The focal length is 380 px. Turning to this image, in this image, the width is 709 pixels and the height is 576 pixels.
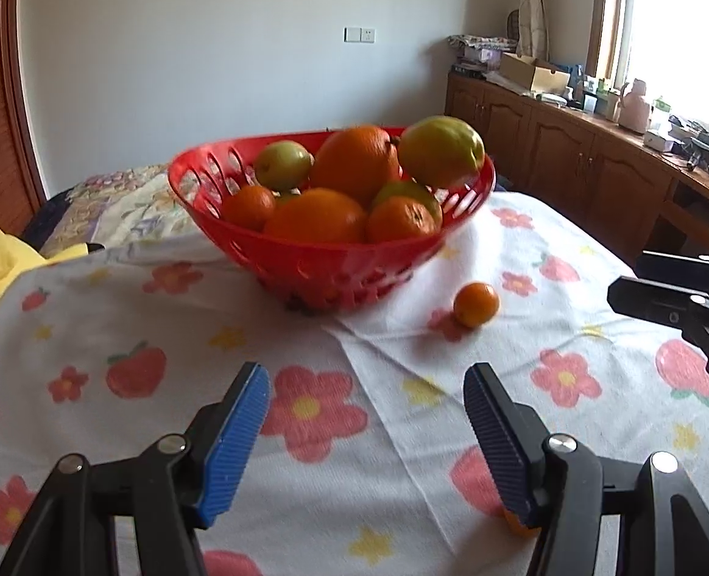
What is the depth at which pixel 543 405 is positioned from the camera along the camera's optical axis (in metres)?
0.21

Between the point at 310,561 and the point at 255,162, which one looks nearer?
the point at 310,561

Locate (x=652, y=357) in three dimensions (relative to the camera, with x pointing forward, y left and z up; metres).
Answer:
(0.238, -0.250, -0.062)

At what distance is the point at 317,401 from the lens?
21.8cm

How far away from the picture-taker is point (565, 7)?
1.34m

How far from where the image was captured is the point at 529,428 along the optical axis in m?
0.08

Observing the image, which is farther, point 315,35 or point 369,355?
point 315,35

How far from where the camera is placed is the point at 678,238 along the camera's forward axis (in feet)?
3.59

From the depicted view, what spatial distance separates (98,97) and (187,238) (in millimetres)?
1907

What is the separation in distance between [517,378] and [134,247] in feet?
1.21

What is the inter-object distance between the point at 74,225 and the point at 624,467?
3.784ft

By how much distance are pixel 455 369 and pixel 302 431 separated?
4.21 inches

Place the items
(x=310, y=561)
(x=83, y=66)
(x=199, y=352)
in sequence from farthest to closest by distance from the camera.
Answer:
1. (x=83, y=66)
2. (x=199, y=352)
3. (x=310, y=561)

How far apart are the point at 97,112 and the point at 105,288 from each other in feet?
6.38

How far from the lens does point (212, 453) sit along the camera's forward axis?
0.07 metres

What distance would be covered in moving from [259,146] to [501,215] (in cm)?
28.6

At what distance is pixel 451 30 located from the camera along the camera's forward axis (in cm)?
180.5

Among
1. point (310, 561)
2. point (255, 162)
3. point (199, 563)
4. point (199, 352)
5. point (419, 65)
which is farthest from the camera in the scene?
point (419, 65)

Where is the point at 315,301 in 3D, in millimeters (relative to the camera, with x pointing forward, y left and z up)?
(260, 27, -9)

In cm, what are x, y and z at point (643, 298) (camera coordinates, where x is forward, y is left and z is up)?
(13.3, -13.1, -0.6)

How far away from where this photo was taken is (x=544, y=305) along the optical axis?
29.1 centimetres

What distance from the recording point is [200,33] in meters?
1.47

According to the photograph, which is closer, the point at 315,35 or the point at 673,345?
the point at 673,345
